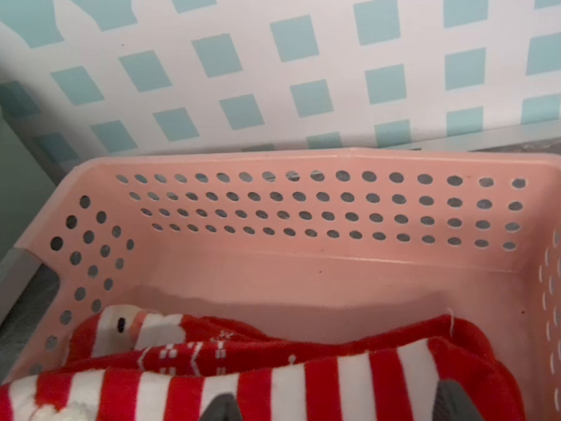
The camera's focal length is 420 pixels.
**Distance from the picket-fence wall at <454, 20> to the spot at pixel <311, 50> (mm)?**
109 mm

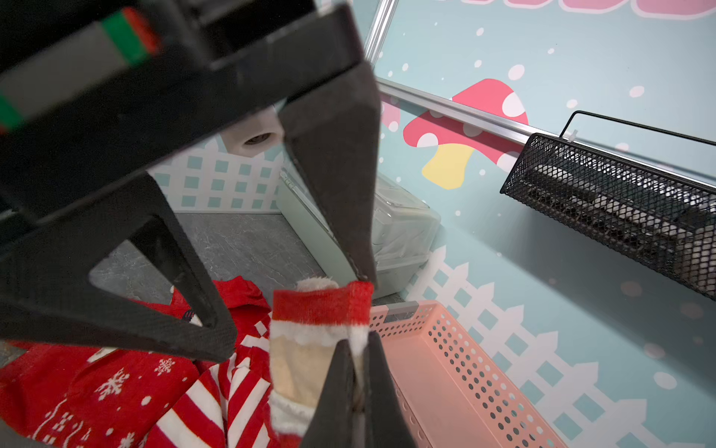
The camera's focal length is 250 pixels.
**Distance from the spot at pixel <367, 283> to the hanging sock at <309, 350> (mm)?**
43 mm

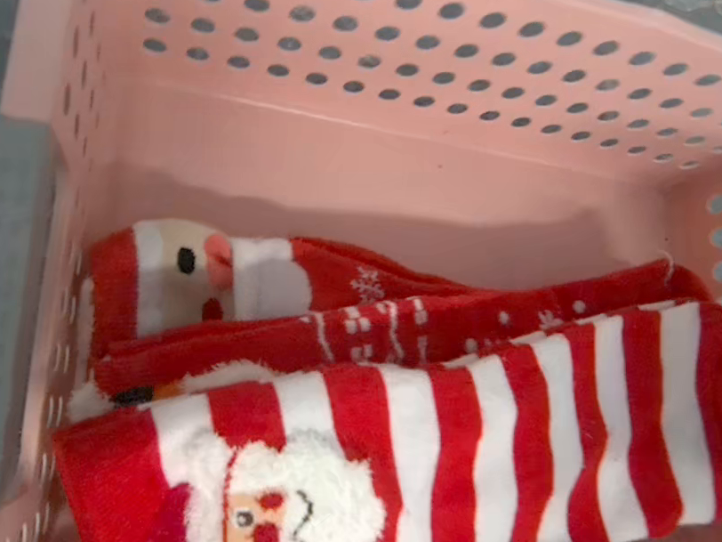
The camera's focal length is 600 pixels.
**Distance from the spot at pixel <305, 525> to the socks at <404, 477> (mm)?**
32 mm

